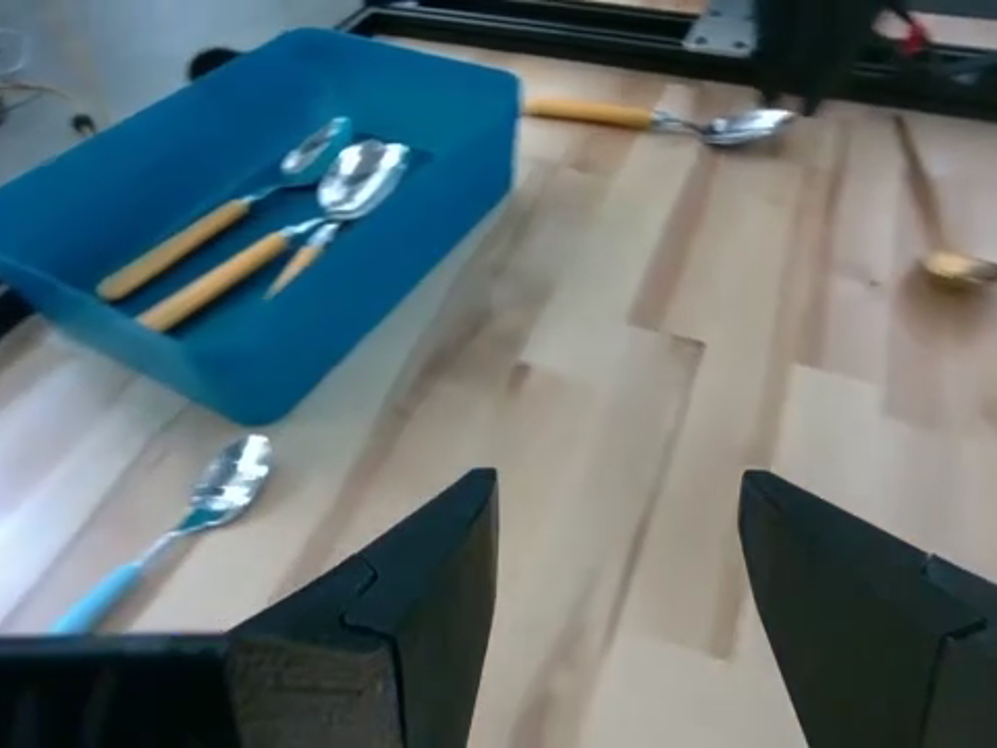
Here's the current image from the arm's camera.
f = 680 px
Q1. Looking down the gripper's axis, how far ahead of the tips is the orange handle @ (576, 111)?
A1. 16.9 inches along the approach axis.

Q2. Am I, at my fingertips, closer than 30 inches to the gold handle @ (165, 256)? Reply YES or NO.
A2. YES.

Q3. Lateral offset direction of the blue tray @ (59, 229) relative to the TCP: left or right?
A3. Left!

Q4. Can you confirm the jaws are lined up with the orange handle @ (576, 111) to within 1.4 inches? Reply YES or NO.
A4. NO.

Q5. How far ahead, along the approach direction, is the blue tray @ (59, 229) from the gripper fingers?
A5. About 10.6 inches.

